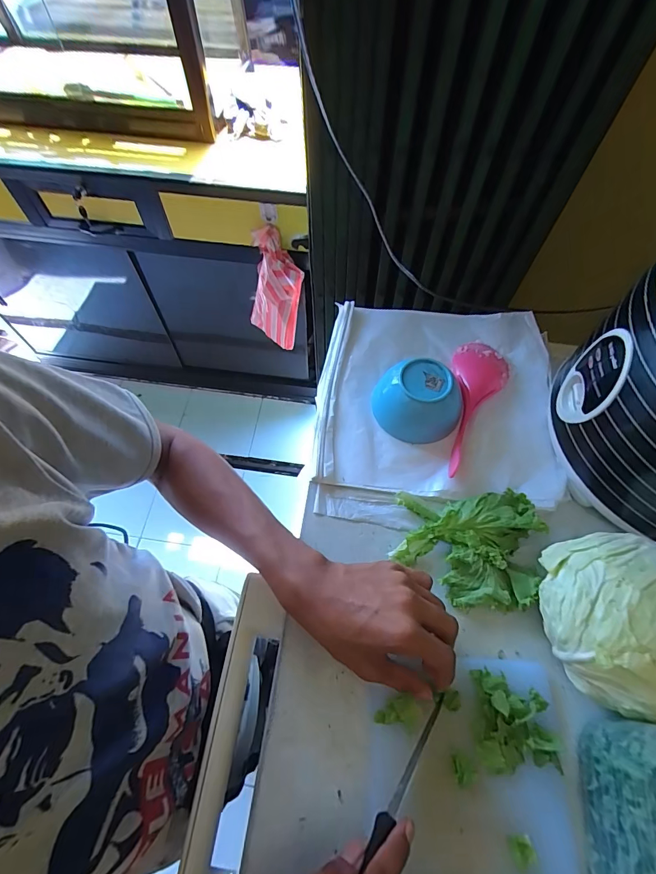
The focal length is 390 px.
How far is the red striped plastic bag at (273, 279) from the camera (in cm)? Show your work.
Edges: (277, 229), (274, 342)
Actual size ≈ 31.3 cm
Size in pixels = √((277 - 274)² + (342 - 229)²) = 113 px
Depth = focal length · actual size / size in pixels = 390 · 31.3 / 113 = 108.0 cm
